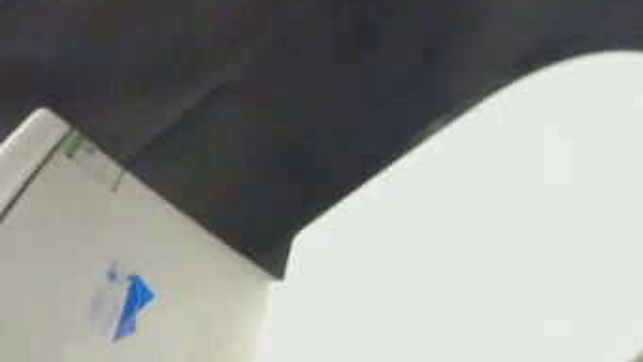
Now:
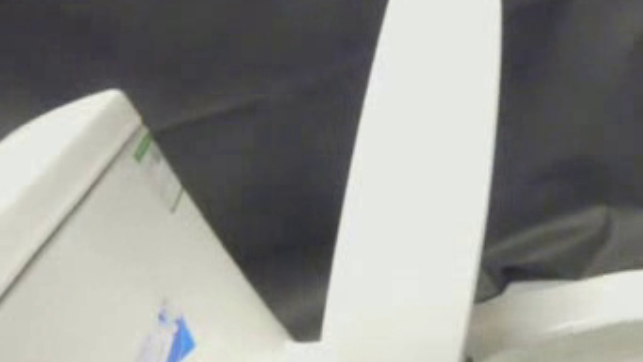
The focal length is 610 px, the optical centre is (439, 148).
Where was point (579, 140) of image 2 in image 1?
[540, 22]
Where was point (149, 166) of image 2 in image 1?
[83, 159]
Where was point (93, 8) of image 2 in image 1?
[55, 52]
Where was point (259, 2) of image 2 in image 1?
out of view
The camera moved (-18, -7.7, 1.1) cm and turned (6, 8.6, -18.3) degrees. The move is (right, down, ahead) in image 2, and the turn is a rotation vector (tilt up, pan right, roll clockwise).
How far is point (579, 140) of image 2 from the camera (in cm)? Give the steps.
Same point in image 1: (540, 22)
Lens distortion: too large to triangulate
Depth: about 110.1 cm
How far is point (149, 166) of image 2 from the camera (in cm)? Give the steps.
Same point in image 1: (83, 159)
Lens distortion: too large to triangulate
Depth: about 46.7 cm
